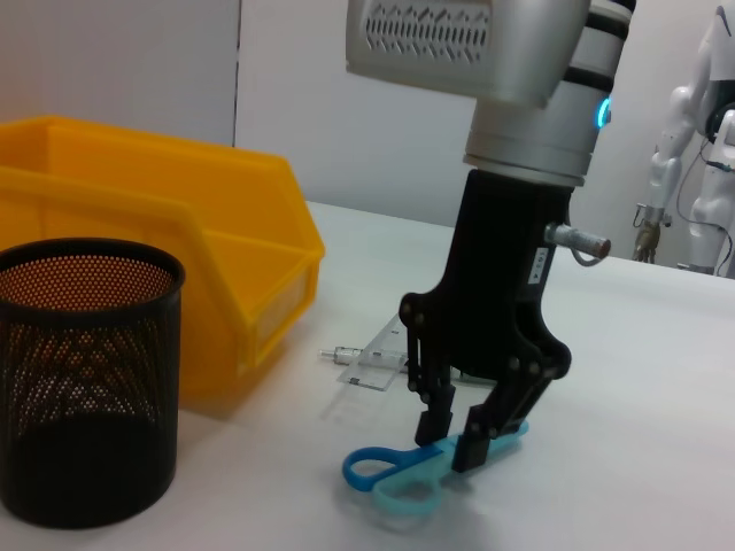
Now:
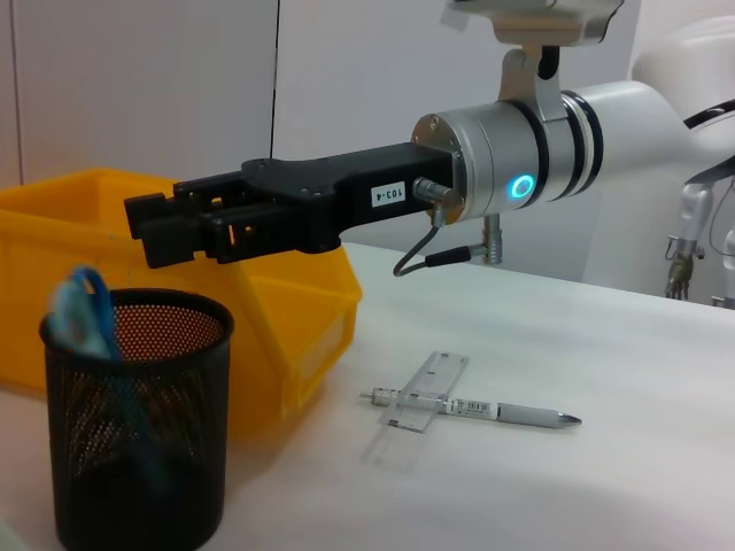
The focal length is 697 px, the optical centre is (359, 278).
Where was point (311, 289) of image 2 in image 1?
[273, 246]
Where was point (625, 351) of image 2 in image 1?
[589, 313]
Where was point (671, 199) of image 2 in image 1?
[640, 166]
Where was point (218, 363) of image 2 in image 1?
[168, 316]
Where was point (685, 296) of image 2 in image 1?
[650, 263]
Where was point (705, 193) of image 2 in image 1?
[674, 161]
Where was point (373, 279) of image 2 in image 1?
[339, 239]
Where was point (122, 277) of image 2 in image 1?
[69, 227]
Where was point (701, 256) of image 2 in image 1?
[668, 224]
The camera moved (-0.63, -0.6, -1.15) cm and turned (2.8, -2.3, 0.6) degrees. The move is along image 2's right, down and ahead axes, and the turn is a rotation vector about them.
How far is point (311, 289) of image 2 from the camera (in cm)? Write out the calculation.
In image 1: (273, 246)
Lens distortion: small
Without the rotation = (273, 246) rotated by (-2.8, 2.3, -0.6) degrees = (301, 281)
Shift in x = 301 - 311 = -10 px
Pixels from centre = 301 - 359 = -58 px
Depth = (focal length × move right - pixels from centre × move ahead) / shift = (697 × (-0.63) - (-58) × (-1.15)) / (-10) = (-439.11 - 66.7) / (-10) = -505.81 / (-10) = 50.6 cm
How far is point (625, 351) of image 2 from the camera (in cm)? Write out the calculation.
In image 1: (589, 313)
Lens distortion: small
Without the rotation = (589, 313) rotated by (-2.8, 2.3, -0.6) degrees = (622, 345)
Shift in y = 345 - 351 = -6 px, too small to triangulate
Depth ≈ 60.6 cm
